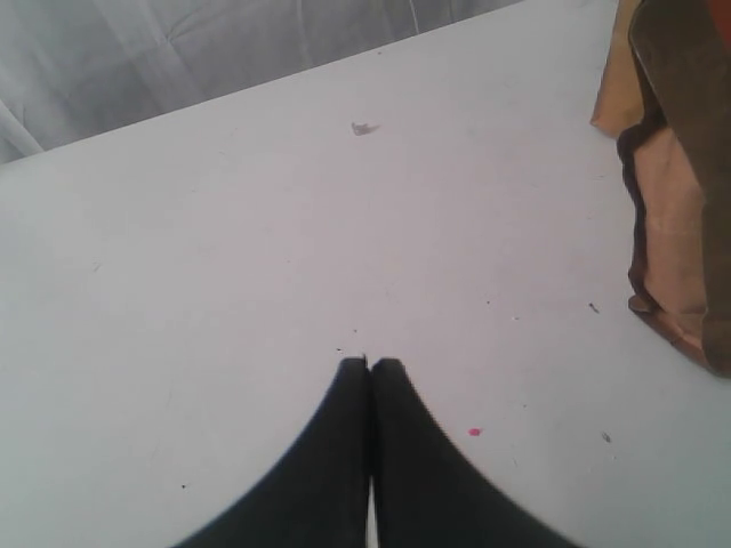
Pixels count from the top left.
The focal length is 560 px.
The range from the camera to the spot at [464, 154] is 44.1 centimetres.
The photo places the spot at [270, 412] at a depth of 29.6 centimetres.
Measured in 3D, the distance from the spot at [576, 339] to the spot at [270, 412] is 16.1 centimetres.
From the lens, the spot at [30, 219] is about 55.7 centimetres away.
